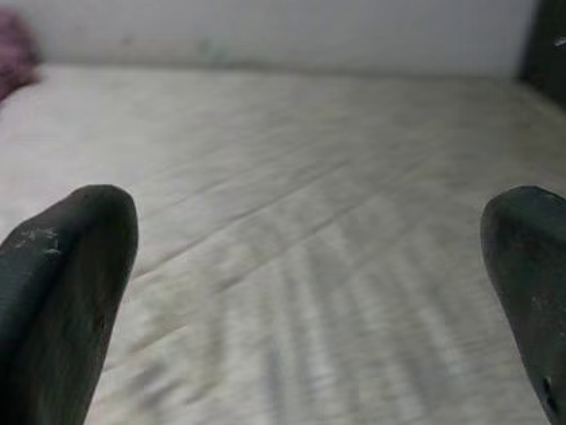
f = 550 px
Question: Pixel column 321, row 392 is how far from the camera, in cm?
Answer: 54.1cm

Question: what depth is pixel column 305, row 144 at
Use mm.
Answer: 991mm

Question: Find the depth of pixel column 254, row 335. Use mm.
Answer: 597mm

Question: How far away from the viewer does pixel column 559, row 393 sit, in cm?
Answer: 7.9cm

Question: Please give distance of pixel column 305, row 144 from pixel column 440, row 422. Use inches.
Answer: 22.8in

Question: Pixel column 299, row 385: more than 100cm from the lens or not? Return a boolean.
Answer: False

